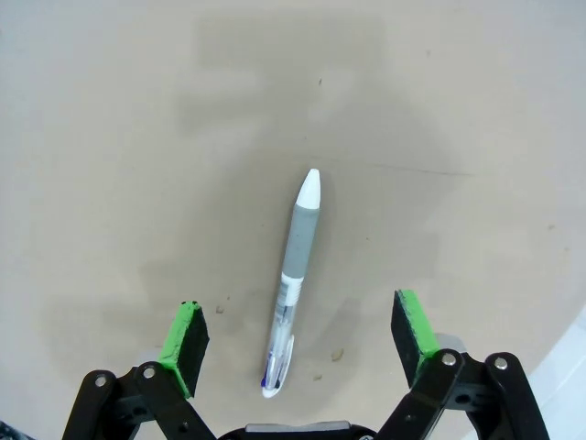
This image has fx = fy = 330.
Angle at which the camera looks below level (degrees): 66
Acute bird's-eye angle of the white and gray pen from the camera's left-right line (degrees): 80
